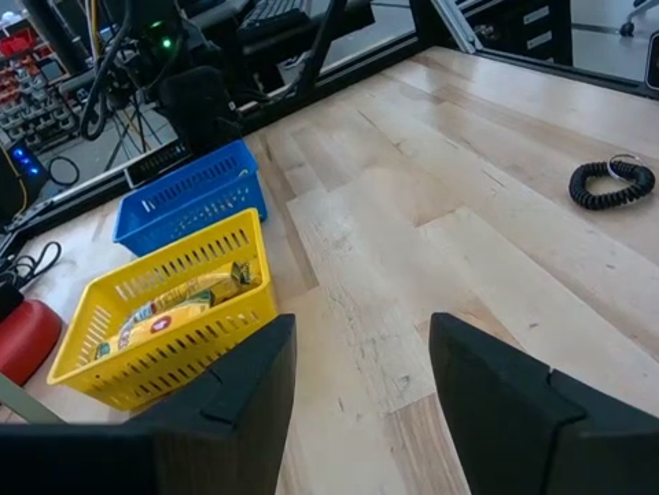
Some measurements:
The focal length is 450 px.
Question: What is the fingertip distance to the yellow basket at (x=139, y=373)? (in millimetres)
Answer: 231 millimetres

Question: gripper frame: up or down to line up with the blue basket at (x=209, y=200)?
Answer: down

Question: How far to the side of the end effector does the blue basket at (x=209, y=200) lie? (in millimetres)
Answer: 121 millimetres left

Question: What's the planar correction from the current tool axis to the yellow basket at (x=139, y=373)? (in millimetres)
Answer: 132 millimetres left, then 118 millimetres down

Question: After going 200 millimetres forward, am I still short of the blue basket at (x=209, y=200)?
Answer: yep

